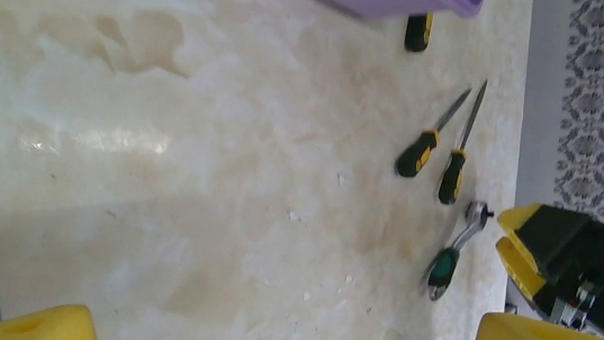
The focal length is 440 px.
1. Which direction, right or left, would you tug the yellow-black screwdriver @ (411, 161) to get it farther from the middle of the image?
Right
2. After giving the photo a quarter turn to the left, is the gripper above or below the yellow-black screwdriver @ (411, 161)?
Below
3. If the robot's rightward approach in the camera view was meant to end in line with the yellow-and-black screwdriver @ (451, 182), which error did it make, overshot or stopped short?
Stopped short
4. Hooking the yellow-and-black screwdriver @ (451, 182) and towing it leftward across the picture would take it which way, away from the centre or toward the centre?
Toward the centre
